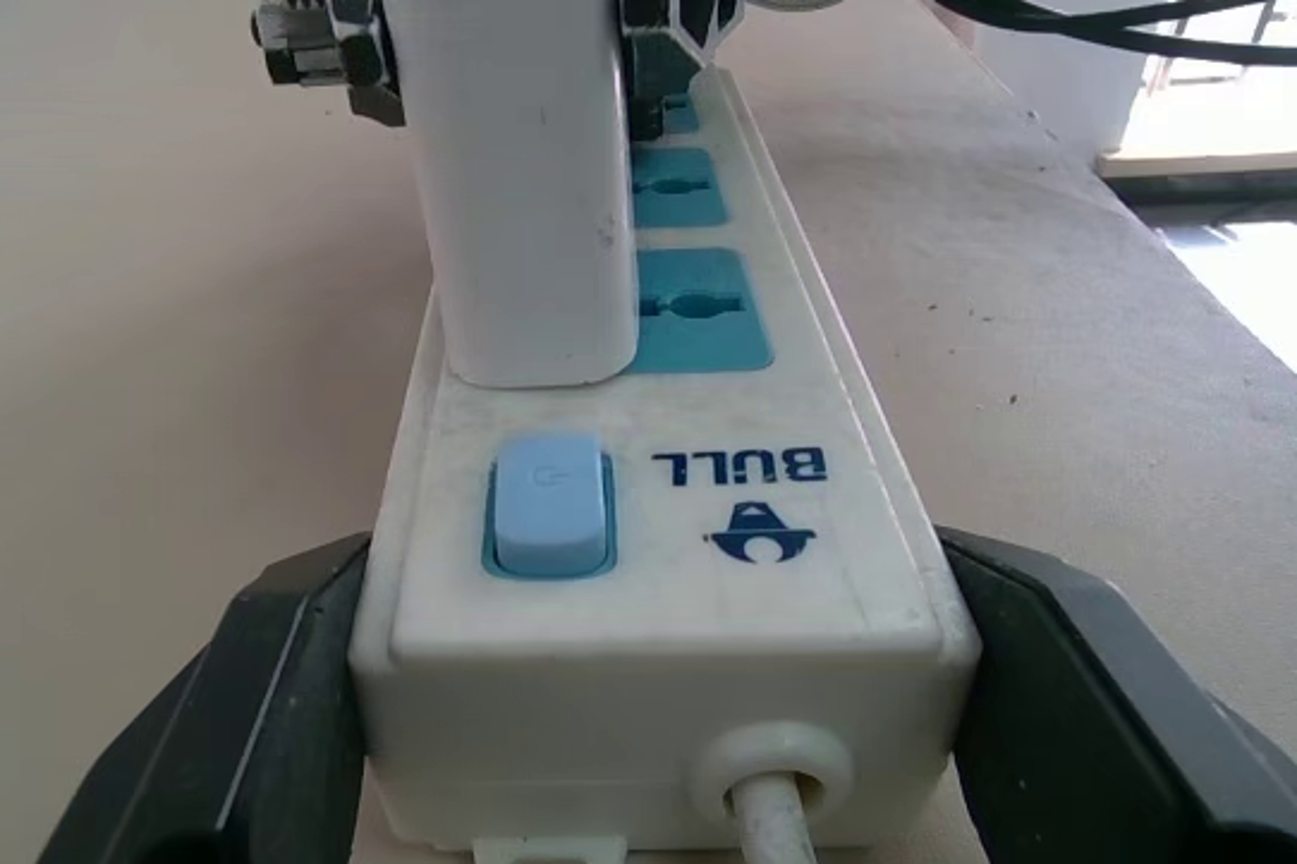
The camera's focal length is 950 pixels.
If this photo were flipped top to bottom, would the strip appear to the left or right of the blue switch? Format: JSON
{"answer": "right"}

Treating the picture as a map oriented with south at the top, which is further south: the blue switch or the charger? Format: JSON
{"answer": "the charger"}

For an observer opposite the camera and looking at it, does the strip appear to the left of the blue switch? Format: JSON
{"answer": "yes"}

